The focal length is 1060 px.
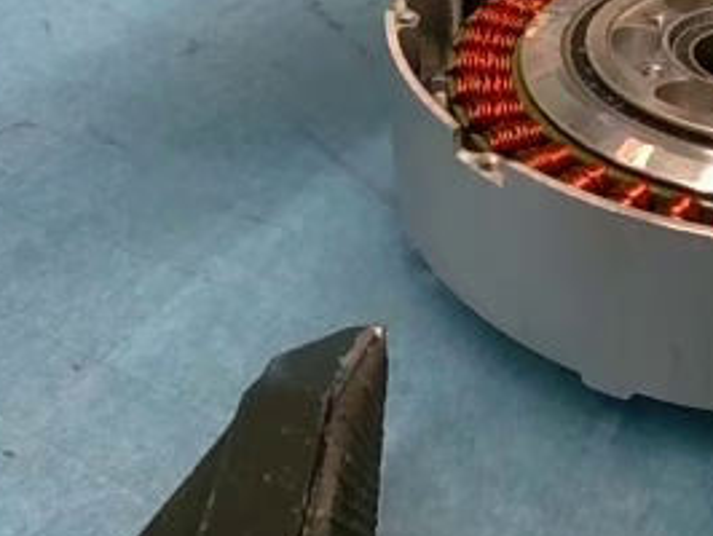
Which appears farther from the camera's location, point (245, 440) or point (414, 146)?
point (414, 146)

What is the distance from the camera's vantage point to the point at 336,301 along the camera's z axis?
0.456 ft

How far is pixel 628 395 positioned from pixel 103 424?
0.060m

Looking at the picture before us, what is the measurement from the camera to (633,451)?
0.118 meters

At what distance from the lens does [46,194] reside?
0.159 meters

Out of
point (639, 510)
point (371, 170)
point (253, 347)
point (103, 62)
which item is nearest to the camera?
point (639, 510)

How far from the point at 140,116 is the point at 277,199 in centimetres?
3.2

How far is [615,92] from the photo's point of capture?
0.129 m

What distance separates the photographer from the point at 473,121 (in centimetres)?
12.8

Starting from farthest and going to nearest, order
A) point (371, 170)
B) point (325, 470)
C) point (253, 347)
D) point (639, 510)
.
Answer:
point (371, 170), point (253, 347), point (639, 510), point (325, 470)

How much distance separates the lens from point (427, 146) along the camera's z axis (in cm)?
12.5

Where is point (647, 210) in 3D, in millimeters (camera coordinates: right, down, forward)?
(33, -7, 117)

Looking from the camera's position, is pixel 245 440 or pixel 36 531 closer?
pixel 245 440

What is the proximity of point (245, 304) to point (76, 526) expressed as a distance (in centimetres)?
3.7

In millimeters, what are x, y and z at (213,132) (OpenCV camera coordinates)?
(-22, -22, 170)

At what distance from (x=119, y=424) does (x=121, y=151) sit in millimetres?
57

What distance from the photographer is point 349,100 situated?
0.177 metres

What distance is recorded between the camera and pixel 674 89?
130 millimetres

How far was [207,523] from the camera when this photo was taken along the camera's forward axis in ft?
0.261

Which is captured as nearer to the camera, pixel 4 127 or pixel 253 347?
pixel 253 347

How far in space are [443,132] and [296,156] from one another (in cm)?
4.5

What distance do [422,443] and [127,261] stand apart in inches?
2.02

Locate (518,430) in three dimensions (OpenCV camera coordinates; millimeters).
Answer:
(19, 19, 121)
